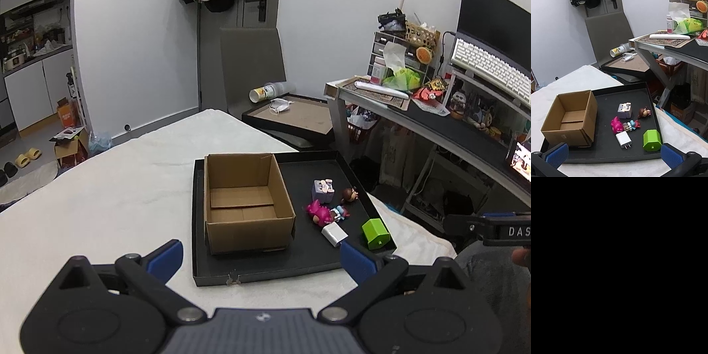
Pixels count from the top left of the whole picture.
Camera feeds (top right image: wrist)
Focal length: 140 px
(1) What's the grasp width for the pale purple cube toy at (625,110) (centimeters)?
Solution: About 5.1 cm.
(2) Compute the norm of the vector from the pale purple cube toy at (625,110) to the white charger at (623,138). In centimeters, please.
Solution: About 10.4 cm.
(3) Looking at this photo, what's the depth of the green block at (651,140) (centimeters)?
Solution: About 38.3 cm.
